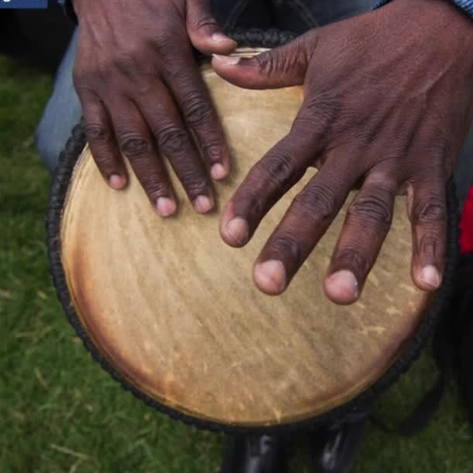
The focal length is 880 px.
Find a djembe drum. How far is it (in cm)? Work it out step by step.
Pixel: (215, 300)
Edges: (49, 211), (408, 365)
Apparent size = sqrt((408 - 49)^2 + (365 - 211)^2) = 391 px
True size ≈ 27.4 cm
Depth = focal length * true size / apparent size = 880 * 27.4 / 391 = 61.7 cm
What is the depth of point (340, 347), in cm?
61.7
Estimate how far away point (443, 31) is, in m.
0.590
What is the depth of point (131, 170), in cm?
63.3
